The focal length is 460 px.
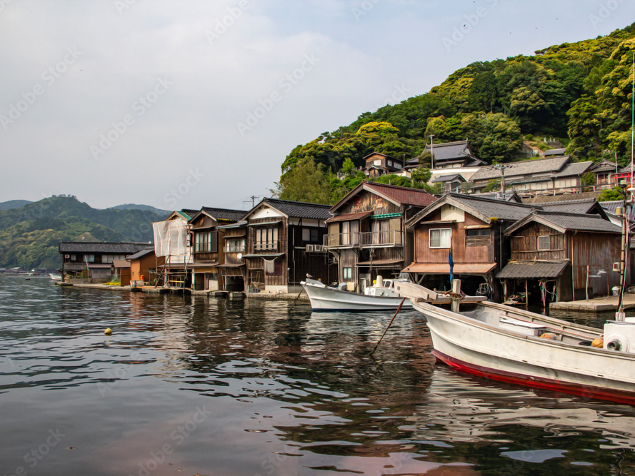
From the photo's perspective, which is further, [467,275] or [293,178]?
[293,178]

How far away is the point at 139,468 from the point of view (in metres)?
7.05

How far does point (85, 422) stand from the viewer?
917 cm

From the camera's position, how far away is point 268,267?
44300mm

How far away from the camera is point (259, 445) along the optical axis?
782cm

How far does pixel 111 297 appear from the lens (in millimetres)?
45392

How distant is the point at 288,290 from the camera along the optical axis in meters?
42.8

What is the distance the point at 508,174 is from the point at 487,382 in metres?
61.6

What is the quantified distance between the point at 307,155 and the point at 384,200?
4293 cm

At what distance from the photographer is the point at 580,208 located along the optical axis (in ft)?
117

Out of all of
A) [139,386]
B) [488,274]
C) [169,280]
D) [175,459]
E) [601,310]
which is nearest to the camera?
[175,459]

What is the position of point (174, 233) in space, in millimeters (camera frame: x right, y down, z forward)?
(-17341, -613, 55911)

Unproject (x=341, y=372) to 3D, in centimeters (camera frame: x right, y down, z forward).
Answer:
(66, 375, 1286)

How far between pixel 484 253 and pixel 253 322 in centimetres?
1556

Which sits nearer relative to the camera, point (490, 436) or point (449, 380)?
point (490, 436)

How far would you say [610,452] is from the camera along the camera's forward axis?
7361 mm

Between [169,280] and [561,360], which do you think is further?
[169,280]

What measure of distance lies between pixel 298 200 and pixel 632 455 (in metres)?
56.8

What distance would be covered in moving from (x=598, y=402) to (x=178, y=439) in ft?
28.2

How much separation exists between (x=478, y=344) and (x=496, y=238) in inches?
762

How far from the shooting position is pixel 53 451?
781 centimetres

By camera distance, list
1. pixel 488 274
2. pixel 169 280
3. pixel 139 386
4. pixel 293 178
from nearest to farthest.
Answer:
pixel 139 386, pixel 488 274, pixel 169 280, pixel 293 178

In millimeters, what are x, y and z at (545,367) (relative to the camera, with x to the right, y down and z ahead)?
(5196, 2964, 10473)
